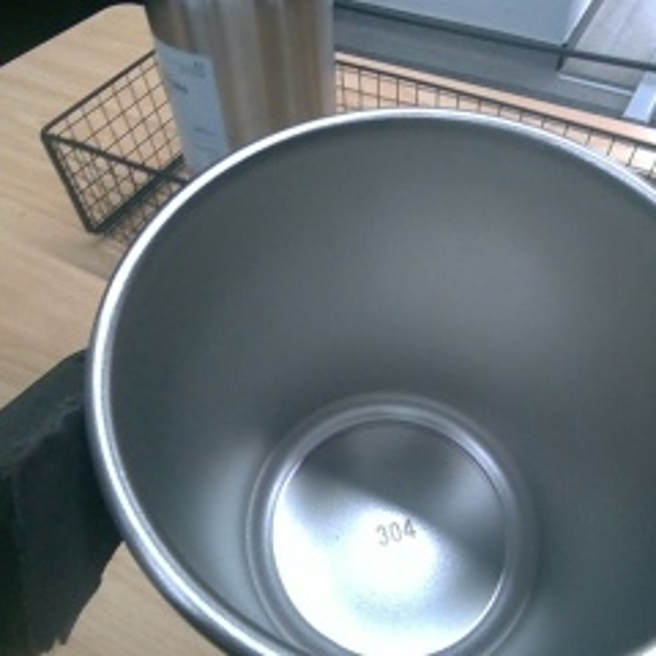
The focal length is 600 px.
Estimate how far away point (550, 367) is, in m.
0.10
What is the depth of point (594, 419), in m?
0.09
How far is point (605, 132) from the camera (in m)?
0.42
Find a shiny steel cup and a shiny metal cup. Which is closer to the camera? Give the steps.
Shiny steel cup: at (441, 411), depth ~ 11.8 cm
Shiny metal cup: at (244, 47), depth ~ 25.4 cm
Compare the depths: 11.8 < 25.4
Closer to the camera: shiny steel cup
